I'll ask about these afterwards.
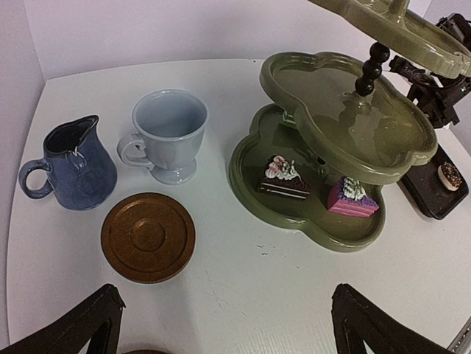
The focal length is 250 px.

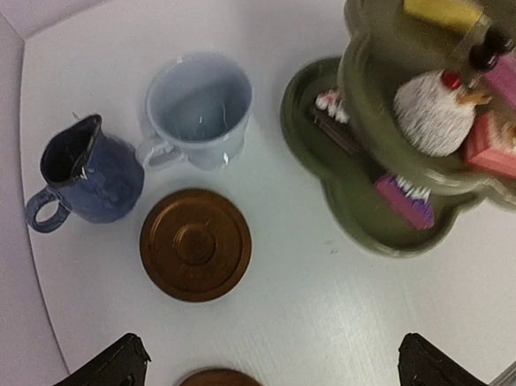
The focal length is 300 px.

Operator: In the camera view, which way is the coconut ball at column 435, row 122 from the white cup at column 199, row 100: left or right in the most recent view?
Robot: Right.
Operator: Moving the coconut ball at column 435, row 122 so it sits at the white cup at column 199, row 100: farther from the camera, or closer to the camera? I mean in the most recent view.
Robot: Farther.
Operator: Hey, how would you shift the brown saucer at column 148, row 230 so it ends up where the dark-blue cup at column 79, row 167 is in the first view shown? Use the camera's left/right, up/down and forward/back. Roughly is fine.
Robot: 74 millimeters to the left / 71 millimeters up / 28 millimeters back.
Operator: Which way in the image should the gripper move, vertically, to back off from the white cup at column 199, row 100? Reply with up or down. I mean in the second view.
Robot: Down.
